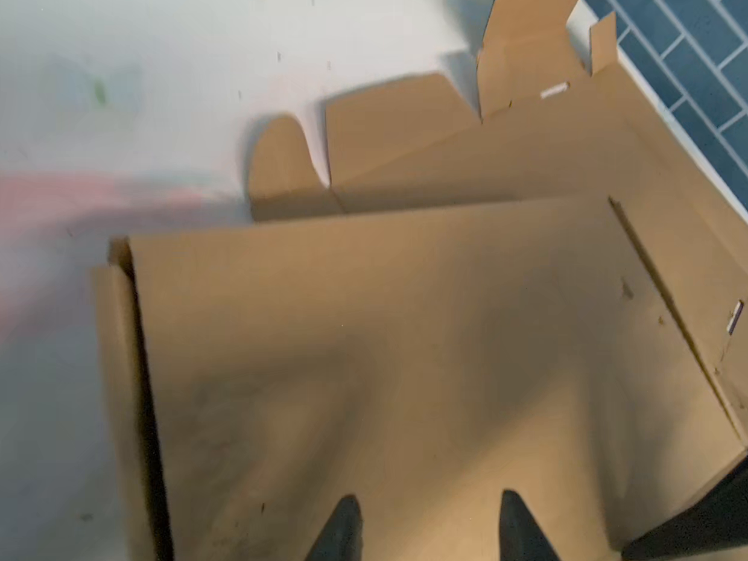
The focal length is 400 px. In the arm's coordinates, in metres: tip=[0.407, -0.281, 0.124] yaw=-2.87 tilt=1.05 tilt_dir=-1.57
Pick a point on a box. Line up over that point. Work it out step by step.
Box: at (448, 346)
Going straight down, the gripper lands at: (317, 521)
Error right in the picture ≈ 0.035 m
Error up in the picture ≈ 0.060 m
Picture right, in the arm's axes = (cos(yaw), sin(yaw)) = (cos(-2.87), sin(-2.87)) = (-0.963, -0.268)
Picture up, in the arm's axes = (-sin(yaw), cos(yaw)) = (0.268, -0.963)
Move = error right × picture right + error up × picture up = 0.035 × (-0.963, -0.268) + 0.060 × (0.268, -0.963) = (-0.018, -0.067) m
Goal = tip + move = (0.407, -0.281) + (-0.018, -0.067) = (0.389, -0.348) m
Distance to move = √((-0.018)² + (-0.067)²) = 0.069 m
Lined up to begin with (within 0.02 m)? 0.069 ≥ 0.02, so no
